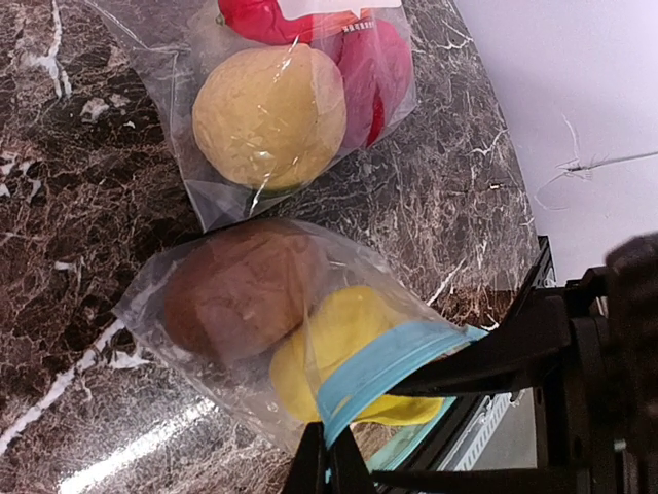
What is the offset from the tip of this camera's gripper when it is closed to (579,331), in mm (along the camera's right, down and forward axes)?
(87, -25, 5)

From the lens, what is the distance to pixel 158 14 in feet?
0.57

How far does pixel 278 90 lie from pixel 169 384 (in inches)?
5.96

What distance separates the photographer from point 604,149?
48.1 centimetres

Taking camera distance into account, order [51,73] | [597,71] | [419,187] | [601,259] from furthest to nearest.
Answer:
[601,259] > [597,71] > [419,187] > [51,73]

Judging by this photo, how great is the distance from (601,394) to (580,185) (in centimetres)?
63.5

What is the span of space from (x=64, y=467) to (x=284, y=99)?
8.03 inches

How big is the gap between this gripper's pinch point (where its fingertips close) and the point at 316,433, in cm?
1.3

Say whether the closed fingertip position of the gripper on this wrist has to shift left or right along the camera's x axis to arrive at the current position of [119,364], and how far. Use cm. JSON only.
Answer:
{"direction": "left", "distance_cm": 10.1}

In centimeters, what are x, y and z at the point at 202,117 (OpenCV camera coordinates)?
(-5.2, -5.8, 14.3)

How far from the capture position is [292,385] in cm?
12.3

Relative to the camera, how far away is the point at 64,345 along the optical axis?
0.430 feet

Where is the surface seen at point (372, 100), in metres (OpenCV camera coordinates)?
(0.030, -0.086, 0.191)

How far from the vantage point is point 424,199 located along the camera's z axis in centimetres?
32.5

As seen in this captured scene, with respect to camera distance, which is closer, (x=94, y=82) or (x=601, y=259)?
(x=94, y=82)

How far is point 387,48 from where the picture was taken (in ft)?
0.61

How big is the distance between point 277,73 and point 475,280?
1.086 ft

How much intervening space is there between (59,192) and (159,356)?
0.316 ft

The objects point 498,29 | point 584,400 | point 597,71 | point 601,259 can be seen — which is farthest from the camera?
point 601,259

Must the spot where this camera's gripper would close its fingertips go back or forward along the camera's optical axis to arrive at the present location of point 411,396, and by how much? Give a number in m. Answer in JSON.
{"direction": "forward", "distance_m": 0.037}

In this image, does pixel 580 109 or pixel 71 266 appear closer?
pixel 71 266

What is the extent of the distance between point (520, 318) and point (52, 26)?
10.57 inches

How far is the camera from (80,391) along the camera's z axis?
5.21 inches

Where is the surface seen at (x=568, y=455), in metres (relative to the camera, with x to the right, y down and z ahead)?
(0.087, 0.072, 0.087)

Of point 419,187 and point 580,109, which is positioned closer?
point 419,187

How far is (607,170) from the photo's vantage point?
0.49m

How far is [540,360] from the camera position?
0.10 meters
